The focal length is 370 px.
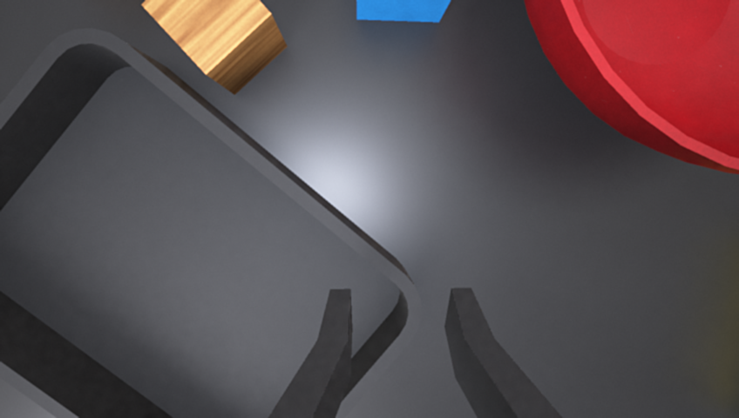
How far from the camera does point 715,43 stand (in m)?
0.16

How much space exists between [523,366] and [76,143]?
22.2 cm

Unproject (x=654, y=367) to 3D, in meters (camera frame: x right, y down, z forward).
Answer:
(0.138, 0.077, 0.176)

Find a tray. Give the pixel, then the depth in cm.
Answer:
[168,250], 15.8 cm

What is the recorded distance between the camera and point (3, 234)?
15.5cm

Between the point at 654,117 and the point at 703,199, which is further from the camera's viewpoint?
the point at 703,199

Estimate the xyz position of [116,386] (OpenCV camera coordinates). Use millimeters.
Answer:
(-109, 77, 158)

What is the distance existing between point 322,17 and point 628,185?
15.7cm

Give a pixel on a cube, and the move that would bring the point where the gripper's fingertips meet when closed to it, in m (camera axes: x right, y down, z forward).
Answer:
[221, 36], offset (-0.061, -0.093, 0.005)

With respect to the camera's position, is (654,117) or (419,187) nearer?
(654,117)

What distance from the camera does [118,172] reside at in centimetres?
15.5

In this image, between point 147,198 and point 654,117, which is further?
point 147,198

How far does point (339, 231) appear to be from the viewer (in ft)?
0.44

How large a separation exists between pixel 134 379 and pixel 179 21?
15.0cm

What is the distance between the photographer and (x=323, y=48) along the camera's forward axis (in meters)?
0.16

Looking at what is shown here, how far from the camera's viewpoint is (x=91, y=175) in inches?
6.08

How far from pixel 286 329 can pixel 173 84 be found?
0.11 metres

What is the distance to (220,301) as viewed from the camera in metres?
0.16

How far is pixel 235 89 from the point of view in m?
0.15
